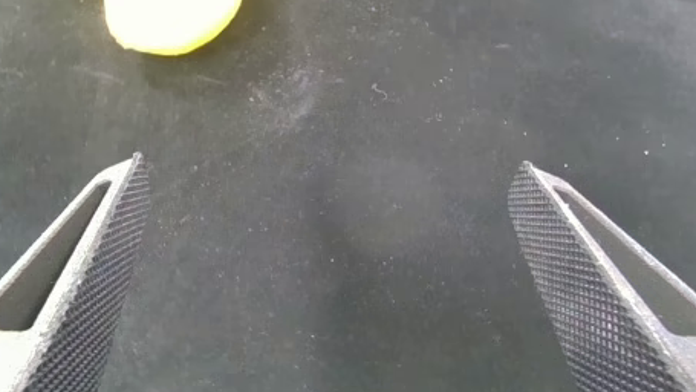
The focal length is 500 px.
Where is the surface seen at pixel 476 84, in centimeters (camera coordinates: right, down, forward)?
(6.8, -6.0, 27.8)

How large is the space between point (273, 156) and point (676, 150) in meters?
0.205

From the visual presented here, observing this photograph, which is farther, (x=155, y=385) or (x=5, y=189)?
(x=5, y=189)

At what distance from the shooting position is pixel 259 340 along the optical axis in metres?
0.205

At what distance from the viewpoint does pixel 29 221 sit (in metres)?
0.215

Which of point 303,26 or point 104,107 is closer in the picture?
point 104,107

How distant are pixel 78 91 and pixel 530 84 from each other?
0.796 ft

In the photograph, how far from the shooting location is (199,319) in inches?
8.09

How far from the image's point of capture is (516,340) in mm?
218

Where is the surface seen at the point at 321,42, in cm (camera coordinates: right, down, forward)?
(-1.5, -8.7, 28.1)

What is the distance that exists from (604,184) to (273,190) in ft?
0.533

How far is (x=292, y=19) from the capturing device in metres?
0.287

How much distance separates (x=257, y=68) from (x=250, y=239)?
10.0cm

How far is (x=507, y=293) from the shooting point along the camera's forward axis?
0.227 meters

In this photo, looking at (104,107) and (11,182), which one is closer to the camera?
(11,182)

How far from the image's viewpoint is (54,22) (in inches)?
10.56

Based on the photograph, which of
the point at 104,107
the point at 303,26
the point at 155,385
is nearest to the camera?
the point at 155,385

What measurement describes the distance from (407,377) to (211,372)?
0.080 metres

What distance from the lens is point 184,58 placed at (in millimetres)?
266

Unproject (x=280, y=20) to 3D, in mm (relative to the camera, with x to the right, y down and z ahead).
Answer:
(-39, -101, 286)

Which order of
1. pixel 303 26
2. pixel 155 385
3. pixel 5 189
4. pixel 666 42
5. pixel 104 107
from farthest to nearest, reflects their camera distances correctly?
pixel 666 42
pixel 303 26
pixel 104 107
pixel 5 189
pixel 155 385

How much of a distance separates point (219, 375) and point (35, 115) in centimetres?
16.4

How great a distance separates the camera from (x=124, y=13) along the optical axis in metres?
0.231
